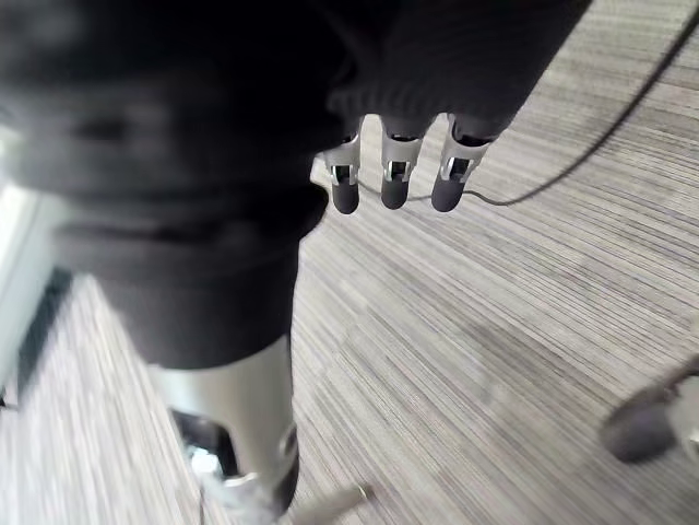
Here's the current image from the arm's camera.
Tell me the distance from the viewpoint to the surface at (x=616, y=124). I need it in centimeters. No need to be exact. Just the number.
55
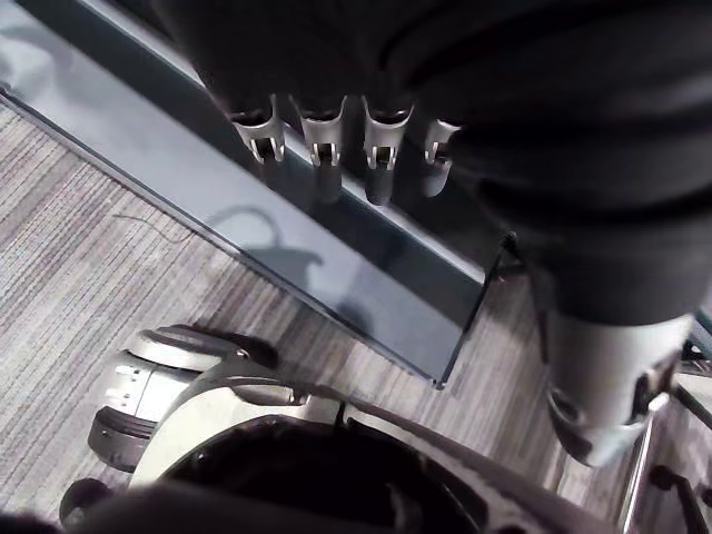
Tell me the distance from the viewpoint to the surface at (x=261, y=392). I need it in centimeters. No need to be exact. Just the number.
16
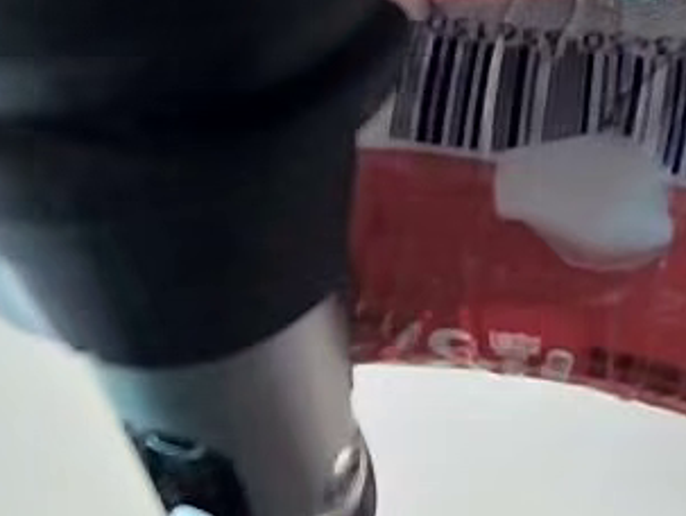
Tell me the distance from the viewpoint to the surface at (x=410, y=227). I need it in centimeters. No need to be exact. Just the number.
9
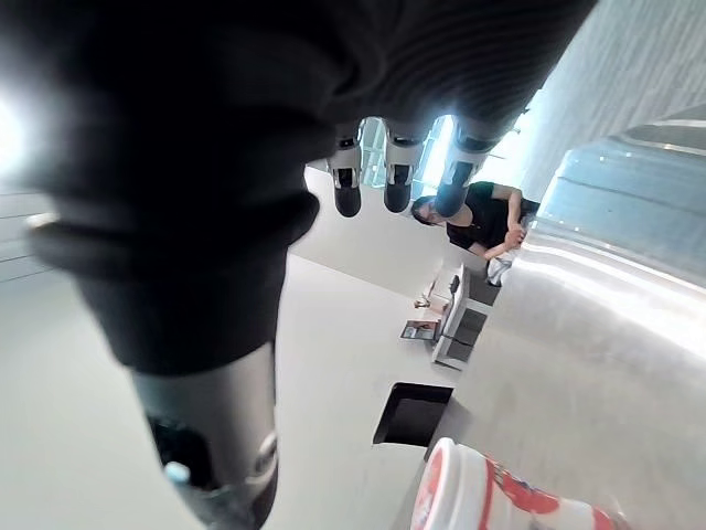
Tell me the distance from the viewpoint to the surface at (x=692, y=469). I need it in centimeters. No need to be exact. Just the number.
16
